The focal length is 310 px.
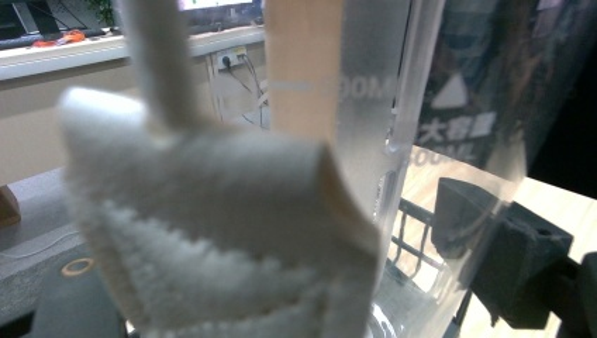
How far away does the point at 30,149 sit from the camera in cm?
116.4

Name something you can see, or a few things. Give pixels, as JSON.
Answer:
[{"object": "clear measuring cup", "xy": [423, 106]}]

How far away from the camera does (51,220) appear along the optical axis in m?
1.494

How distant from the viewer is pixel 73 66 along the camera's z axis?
44.84 inches

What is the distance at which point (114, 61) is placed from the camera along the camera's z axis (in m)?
1.218

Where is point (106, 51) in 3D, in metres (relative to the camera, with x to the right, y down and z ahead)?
(-0.743, -0.456, 1.178)

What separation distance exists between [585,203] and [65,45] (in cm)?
157.2

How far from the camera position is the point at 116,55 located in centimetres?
120.6

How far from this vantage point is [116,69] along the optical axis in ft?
4.038

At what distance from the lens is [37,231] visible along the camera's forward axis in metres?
1.422

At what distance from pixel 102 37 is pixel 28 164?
594 millimetres

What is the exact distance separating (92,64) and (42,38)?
0.260 m

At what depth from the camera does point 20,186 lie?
1.768 m

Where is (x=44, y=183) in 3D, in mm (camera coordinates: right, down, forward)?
(-1496, 91, 1788)
